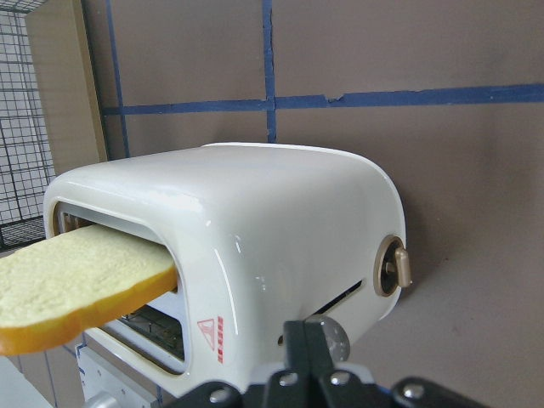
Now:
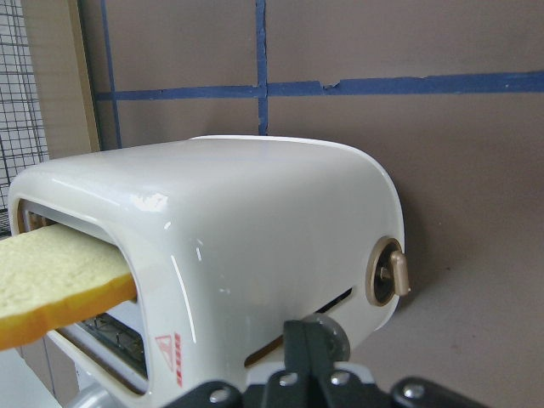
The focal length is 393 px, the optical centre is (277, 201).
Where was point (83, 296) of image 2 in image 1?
[132, 289]
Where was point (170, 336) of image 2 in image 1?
[213, 319]
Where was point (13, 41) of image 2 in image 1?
[18, 59]
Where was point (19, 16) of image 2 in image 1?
[23, 35]
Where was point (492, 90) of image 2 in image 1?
[479, 101]
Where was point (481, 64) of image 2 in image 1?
[469, 78]
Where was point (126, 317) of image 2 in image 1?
[165, 306]
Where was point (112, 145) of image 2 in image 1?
[120, 157]
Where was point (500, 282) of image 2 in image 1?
[492, 270]
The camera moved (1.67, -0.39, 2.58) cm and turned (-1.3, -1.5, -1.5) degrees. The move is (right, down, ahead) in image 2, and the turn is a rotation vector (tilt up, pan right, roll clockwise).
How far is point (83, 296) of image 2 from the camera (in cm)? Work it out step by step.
Match in image 1: (132, 289)
Lens distortion: small
Corrected for the turn = (132, 289) rotated by (1.3, 1.5, 1.5) degrees = (142, 275)
Shift in x = 142 - 83 = 59 px
Pixels from centre = 142 - 277 = -135 px
Depth = (focal length * move right - pixels from centre * move ahead) / shift = (393 * 1.67 - (-135) * 2.58) / 59 = (656.31 - (-348.3)) / 59 = 1004.61 / 59 = 17.0 cm
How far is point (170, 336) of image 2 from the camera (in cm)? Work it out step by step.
Match in image 1: (213, 319)
Lens distortion: small
Corrected for the turn = (213, 319) rotated by (1.3, 1.5, 1.5) degrees = (221, 307)
Shift in x = 221 - 170 = 51 px
Pixels from centre = 221 - 277 = -56 px
Depth = (focal length * move right - pixels from centre * move ahead) / shift = (393 * 1.67 - (-56) * 2.58) / 51 = (656.31 - (-144.48)) / 51 = 800.79 / 51 = 15.7 cm
